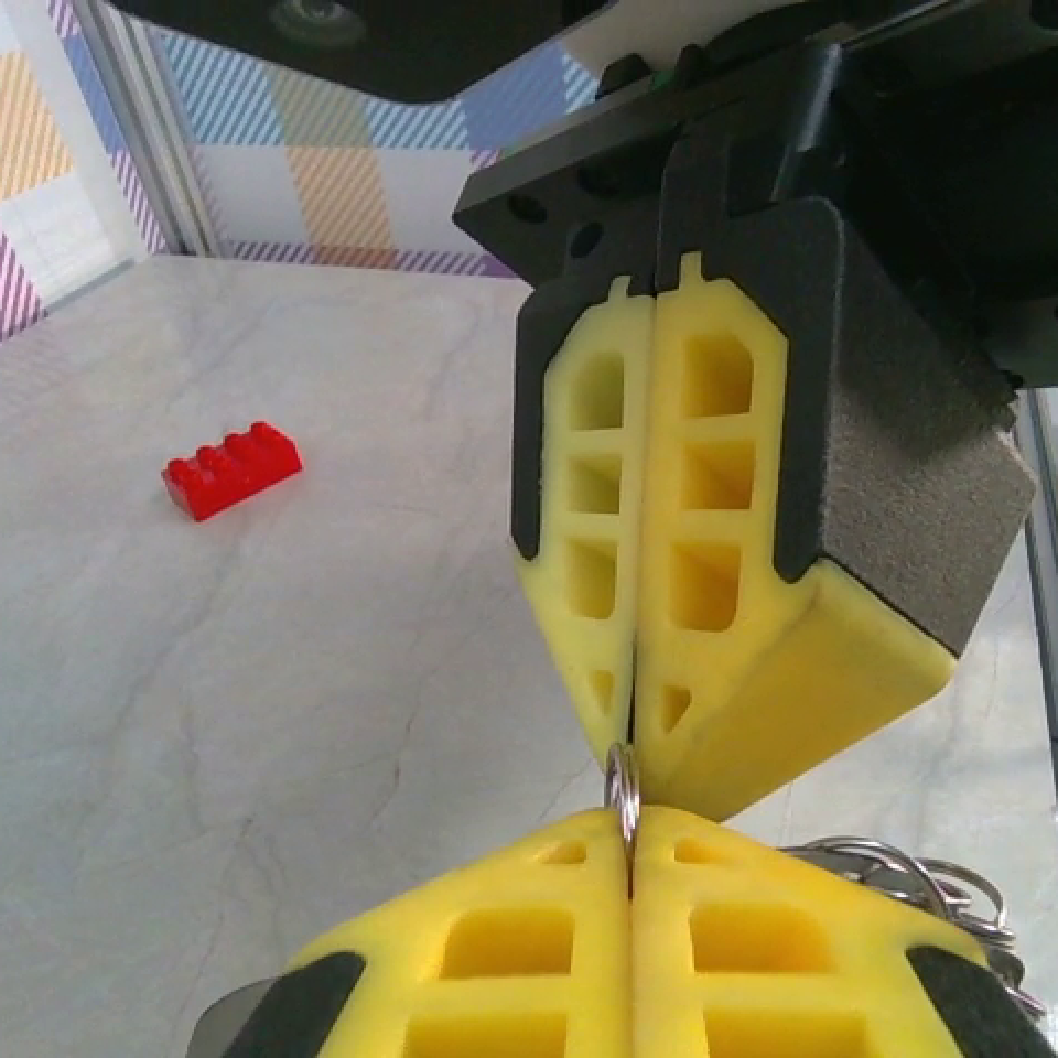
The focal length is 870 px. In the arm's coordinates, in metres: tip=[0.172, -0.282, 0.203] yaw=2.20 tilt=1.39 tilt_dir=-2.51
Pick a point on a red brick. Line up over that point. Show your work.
Red brick: at (232, 468)
Going straight down, the gripper lands: below the image
Gap right in the image ≈ -0.218 m
Gap up in the image ≈ 0.338 m
Image right, in the arm's axes = (cos(yaw), sin(yaw)) = (cos(2.20), sin(2.20)) = (-0.589, 0.808)
Image up, in the arm's axes = (-sin(yaw), cos(yaw)) = (-0.808, -0.589)
Move = gap right · image right + gap up · image up = -0.218 · (-0.589, 0.808) + 0.338 · (-0.808, -0.589) = (-0.145, -0.375) m
New position = tip + move = (0.172, -0.282) + (-0.145, -0.375) = (0.027, -0.657) m
Length of the move = √((-0.145)² + (-0.375)²) = 0.402 m
Lined up already (within 0.02 m)? 0.402 ≥ 0.02, so no
